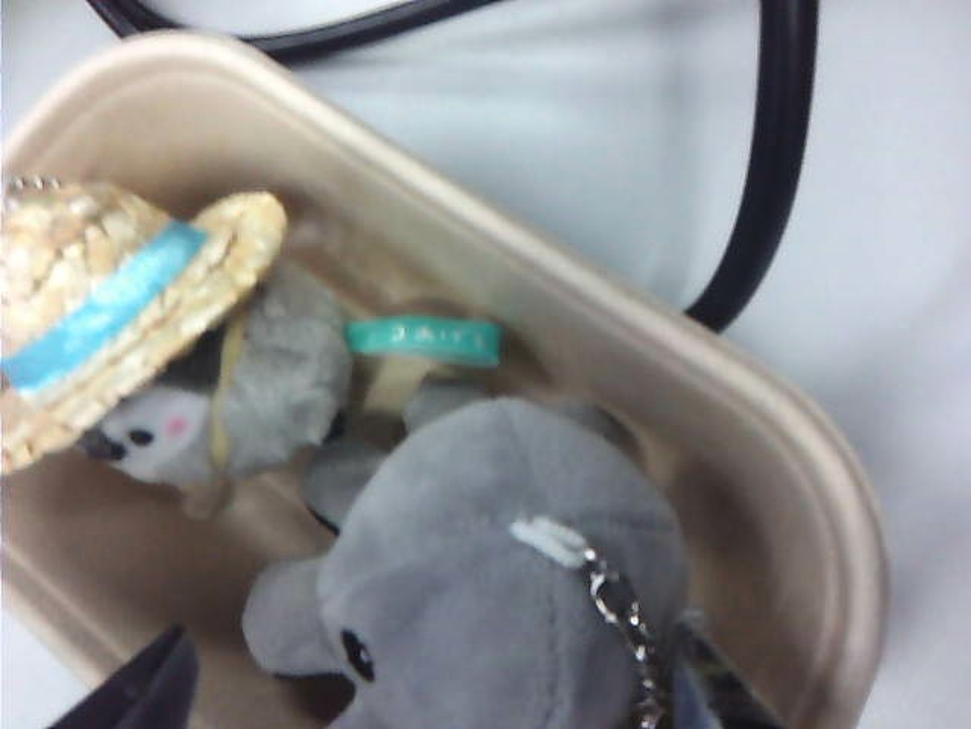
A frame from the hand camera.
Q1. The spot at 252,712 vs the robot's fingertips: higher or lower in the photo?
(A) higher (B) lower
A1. (B)

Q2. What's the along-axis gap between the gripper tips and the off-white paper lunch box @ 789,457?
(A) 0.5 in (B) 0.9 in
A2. (B)

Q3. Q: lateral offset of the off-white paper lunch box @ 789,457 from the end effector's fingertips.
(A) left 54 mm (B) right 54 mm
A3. (B)

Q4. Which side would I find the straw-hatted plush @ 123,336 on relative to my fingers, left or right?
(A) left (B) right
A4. (A)

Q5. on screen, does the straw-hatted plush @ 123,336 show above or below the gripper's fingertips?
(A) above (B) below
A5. (A)

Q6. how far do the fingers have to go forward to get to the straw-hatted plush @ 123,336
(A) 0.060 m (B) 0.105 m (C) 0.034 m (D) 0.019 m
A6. (C)

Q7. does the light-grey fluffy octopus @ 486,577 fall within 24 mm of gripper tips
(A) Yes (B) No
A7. (A)

